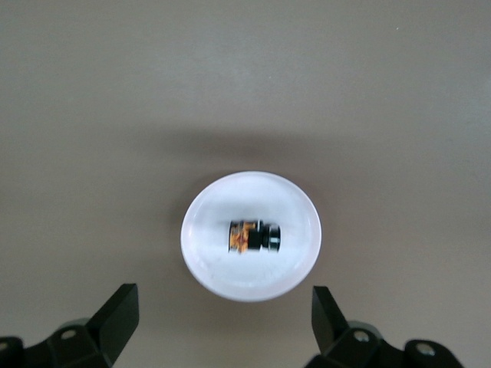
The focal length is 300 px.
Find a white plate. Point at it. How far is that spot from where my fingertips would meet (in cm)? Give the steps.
Where the fingertips would meet: at (227, 293), depth ≈ 16.4 cm
White plate: at (253, 275), depth ≈ 42.2 cm
Ahead = object depth − fingertip depth = 42.2 − 16.4 = 25.8 cm
Right of the fingertips ≈ 1.9 cm
Down from the fingertips ≈ 6.9 cm
Total distance = √(ahead² + right² + down²) = √(25.8² + 1.9² + 6.9²) = 26.8 cm
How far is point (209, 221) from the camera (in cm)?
39.8
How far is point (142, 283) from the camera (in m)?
0.421
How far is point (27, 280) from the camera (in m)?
0.413
